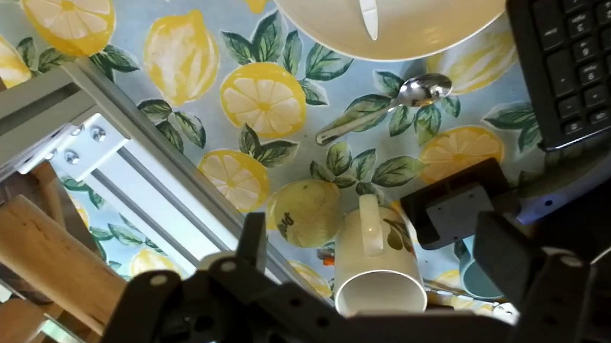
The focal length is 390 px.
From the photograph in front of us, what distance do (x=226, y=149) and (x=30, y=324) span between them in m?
0.21

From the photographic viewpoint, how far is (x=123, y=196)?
1.281 feet

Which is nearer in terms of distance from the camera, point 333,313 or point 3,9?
point 333,313

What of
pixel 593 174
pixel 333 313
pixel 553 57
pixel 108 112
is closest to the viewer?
pixel 333 313

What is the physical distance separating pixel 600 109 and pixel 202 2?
12.85 inches

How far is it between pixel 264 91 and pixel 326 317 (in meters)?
0.30

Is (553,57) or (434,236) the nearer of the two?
(553,57)

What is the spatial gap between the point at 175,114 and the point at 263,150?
0.301 ft

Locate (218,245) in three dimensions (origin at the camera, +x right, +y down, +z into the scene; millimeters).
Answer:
(-93, 79, 414)

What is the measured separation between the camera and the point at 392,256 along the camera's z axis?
34.5cm

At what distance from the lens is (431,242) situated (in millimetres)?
384

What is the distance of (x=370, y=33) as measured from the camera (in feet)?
1.01

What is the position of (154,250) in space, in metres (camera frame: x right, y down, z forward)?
(-0.182, 0.096, 0.469)

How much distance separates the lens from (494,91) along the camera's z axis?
0.35 m

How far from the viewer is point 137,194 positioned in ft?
1.25

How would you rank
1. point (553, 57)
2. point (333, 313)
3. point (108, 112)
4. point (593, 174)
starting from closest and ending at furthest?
point (333, 313), point (553, 57), point (108, 112), point (593, 174)

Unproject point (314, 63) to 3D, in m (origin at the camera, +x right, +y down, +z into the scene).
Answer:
(0.008, -0.094, 0.344)

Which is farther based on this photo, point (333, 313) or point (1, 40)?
point (1, 40)

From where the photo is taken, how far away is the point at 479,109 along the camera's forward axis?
13.98 inches

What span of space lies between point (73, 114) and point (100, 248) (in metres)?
0.23

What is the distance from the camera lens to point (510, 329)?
0.267 ft

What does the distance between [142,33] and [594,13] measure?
0.35 m

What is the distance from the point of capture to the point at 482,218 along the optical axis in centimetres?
15.6
